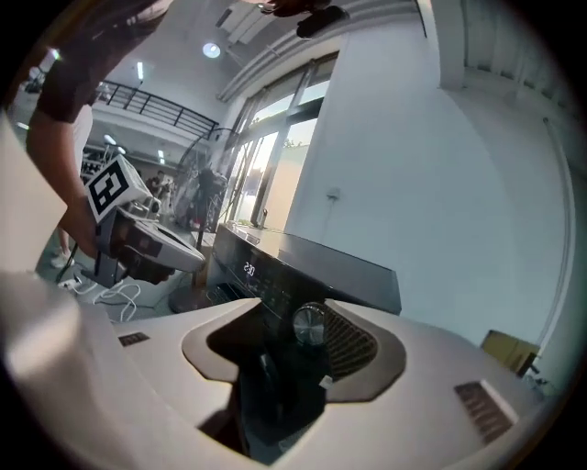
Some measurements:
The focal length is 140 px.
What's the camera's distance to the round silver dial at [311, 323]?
18.8 centimetres.

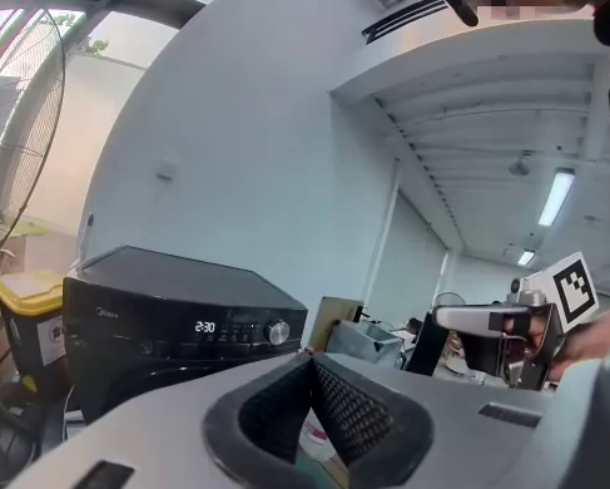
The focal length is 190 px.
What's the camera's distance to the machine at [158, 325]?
30.6 centimetres.

